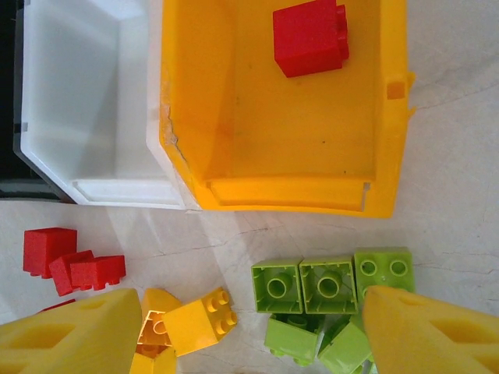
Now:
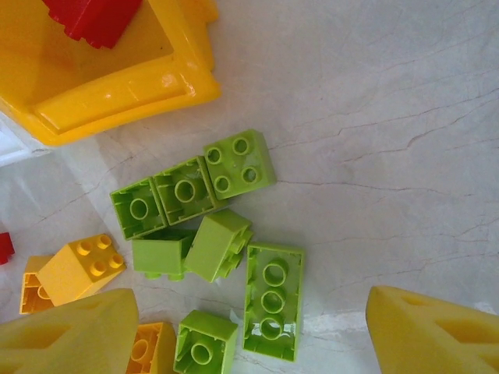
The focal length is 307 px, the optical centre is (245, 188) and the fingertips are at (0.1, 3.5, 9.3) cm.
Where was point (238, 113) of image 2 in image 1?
[387, 223]
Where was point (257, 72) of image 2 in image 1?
[416, 192]
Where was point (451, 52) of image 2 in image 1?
out of view
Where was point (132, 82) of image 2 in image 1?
[313, 188]
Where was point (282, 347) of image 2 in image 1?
out of view
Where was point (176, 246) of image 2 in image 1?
[314, 339]
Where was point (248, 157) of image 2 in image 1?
[402, 279]
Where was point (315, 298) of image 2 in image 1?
out of view
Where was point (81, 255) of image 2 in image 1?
[209, 311]
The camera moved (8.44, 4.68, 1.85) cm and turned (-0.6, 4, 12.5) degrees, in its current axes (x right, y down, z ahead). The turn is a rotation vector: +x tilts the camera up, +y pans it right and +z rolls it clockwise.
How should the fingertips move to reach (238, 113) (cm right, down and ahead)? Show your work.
Match in image 1: (387, 223)
Lens distortion: small
Without the rotation = (387, 223) rotated by (0.6, -4, -12.5) degrees = (366, 190)
Disparity in x = 366 - 238 = 128 px
Pixels from centre = 366 - 245 = 121 px
Depth = (focal length × move right - pixels from centre × move ahead) / disparity = (307 × 8.44 - 121 × 1.85) / 128 = (2591.08 - 223.85) / 128 = 2367.23 / 128 = 18.5 cm
Right of the camera = (x - centre x) × depth / focal length = (238 - 245) × 18.5 / 307 = -0.4 cm
Down from the camera = (y - centre y) × depth / focal length = (113 - 188) × 18.5 / 307 = -4.5 cm
Offset = (right, down, depth) - fingertips = (-0.4, -4.5, 18.5) - (0.1, 3.5, 9.3) = (-0.5, -8.0, 9.2) cm
If I closed now, would that point be between the fingertips? no
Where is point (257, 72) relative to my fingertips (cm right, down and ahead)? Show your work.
Match in image 1: (416, 192)
Lens distortion: small
Without the rotation = (416, 192) rotated by (0.6, -4, -12.5) degrees = (386, 155)
Disparity in x = 386 - 257 = 129 px
Pixels from centre = 386 - 245 = 141 px
Depth = (focal length × move right - pixels from centre × move ahead) / disparity = (307 × 8.44 - 141 × 1.85) / 129 = (2591.08 - 260.85) / 129 = 2330.23 / 129 = 18.1 cm
Right of the camera = (x - centre x) × depth / focal length = (257 - 245) × 18.1 / 307 = 0.7 cm
Down from the camera = (y - centre y) × depth / focal length = (72 - 188) × 18.1 / 307 = -6.8 cm
Offset = (right, down, depth) - fingertips = (0.7, -6.8, 18.1) - (0.1, 3.5, 9.3) = (0.6, -10.3, 8.8) cm
If I closed now, would that point be between the fingertips? no
